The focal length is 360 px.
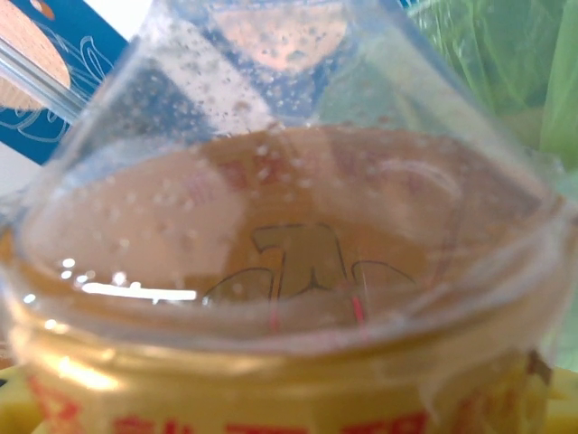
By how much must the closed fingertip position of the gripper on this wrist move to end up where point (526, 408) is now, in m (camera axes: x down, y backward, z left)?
(-0.002, 0.036, -0.038)

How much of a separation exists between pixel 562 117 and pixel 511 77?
56 mm

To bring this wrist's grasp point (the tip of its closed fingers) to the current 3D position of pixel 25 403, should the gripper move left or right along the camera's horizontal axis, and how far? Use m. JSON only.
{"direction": "left", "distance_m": 0.043}

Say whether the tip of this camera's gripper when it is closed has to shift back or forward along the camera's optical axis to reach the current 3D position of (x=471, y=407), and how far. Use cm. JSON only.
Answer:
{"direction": "back", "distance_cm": 3.6}

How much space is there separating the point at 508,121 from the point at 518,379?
1.141ft

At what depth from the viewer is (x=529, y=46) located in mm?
285

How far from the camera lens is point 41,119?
0.650m

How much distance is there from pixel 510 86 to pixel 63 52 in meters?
0.632

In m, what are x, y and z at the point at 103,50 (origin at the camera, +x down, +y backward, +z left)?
(-0.249, -0.524, 0.274)

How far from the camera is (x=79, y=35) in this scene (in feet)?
1.694

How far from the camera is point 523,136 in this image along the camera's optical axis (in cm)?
34.1

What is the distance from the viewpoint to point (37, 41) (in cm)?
56.2

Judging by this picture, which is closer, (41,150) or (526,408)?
(526,408)

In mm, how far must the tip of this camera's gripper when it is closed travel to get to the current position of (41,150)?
735

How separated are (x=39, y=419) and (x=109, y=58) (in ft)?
1.971

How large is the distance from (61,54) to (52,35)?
0.120 feet

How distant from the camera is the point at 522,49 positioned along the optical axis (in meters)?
0.290

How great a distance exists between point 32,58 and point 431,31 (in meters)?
0.656

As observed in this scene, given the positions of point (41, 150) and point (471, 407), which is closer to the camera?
point (471, 407)

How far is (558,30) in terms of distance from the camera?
263 millimetres

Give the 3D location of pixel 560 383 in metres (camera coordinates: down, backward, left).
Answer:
(0.030, -0.063, -0.049)

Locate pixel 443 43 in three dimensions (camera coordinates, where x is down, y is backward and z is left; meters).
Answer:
(-0.153, -0.310, -0.138)

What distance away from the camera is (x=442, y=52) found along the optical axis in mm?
317

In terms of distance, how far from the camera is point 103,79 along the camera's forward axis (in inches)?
23.23
